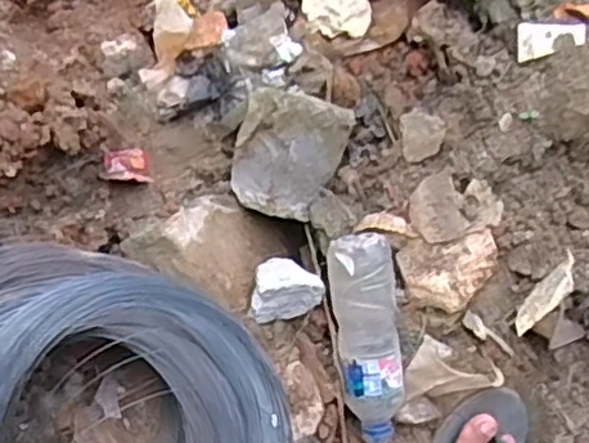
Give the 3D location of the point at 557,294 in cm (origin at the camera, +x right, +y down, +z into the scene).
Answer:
(25.9, 7.4, 78.3)

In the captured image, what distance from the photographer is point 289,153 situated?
800 mm

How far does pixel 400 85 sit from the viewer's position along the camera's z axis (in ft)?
2.963

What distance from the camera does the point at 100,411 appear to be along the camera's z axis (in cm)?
79.0

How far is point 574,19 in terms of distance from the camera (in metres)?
0.834

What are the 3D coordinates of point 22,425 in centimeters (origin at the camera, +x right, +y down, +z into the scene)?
(-27.7, 20.8, 75.5)

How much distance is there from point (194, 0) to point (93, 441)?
512mm

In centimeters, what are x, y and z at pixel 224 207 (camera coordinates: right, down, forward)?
(-7.8, -1.3, 83.7)

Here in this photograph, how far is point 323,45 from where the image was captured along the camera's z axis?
0.913 metres

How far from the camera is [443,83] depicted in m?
0.868

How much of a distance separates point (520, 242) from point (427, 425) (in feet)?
0.725

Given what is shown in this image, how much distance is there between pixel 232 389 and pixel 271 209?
217 mm

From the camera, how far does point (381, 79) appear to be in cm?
90.8

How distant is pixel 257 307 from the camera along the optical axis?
0.825m

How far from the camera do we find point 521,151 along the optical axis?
0.836 m
